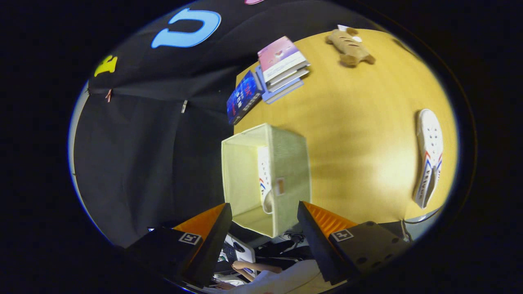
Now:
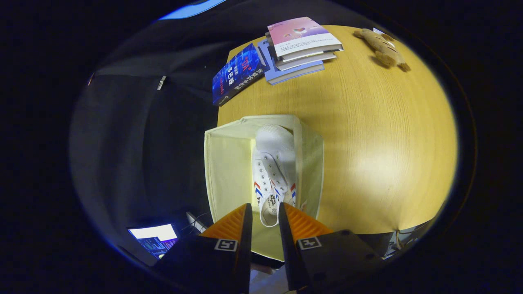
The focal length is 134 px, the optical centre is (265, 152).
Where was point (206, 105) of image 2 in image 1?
[225, 125]
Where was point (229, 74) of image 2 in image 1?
[238, 99]
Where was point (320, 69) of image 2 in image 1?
[300, 85]
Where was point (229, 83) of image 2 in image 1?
[239, 106]
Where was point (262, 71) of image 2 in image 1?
[259, 94]
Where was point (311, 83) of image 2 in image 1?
[295, 99]
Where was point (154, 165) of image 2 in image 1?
[182, 175]
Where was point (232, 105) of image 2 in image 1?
[243, 124]
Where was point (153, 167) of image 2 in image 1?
[180, 176]
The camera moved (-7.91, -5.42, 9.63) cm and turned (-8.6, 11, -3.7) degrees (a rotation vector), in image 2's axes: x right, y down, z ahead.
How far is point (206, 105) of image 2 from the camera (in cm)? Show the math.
In image 1: (225, 125)
Lens distortion: too large to triangulate
Estimated depth: about 80.0 cm
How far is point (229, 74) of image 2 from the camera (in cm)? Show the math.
In image 1: (238, 99)
Lens distortion: too large to triangulate
Estimated depth: about 38.1 cm
